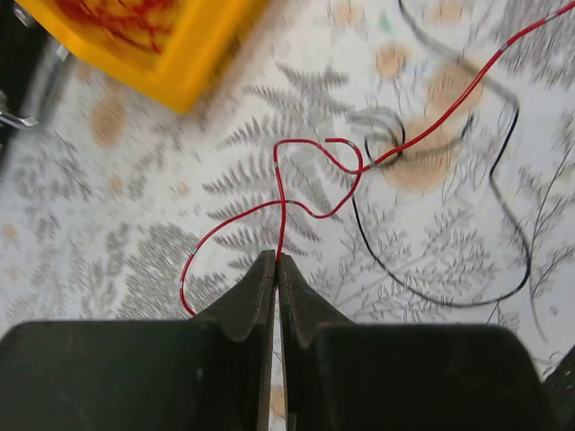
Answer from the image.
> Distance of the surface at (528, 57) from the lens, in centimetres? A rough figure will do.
18
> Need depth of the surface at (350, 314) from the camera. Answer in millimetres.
210
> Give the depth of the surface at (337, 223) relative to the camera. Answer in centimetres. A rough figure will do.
21
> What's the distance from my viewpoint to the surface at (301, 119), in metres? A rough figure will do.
0.22
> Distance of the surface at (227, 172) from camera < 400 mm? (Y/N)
Y
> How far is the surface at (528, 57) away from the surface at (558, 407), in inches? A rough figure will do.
7
